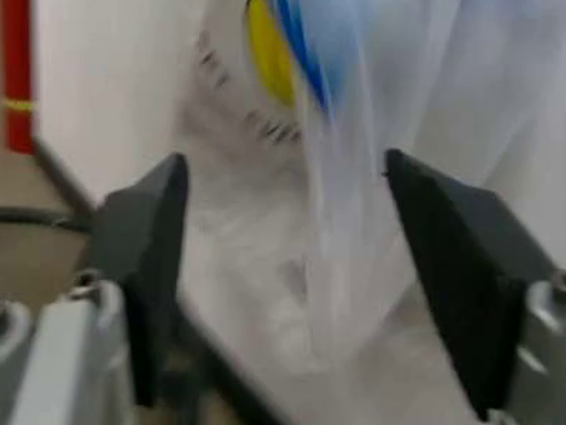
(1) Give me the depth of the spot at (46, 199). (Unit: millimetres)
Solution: It's about 879mm away.
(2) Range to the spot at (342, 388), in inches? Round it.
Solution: Roughly 19in.
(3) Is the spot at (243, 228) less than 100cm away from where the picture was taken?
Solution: yes
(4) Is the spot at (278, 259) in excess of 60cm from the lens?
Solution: no
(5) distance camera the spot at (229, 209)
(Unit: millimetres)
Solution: That's 453mm.
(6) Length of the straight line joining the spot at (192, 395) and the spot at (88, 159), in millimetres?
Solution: About 428mm, straight-line.
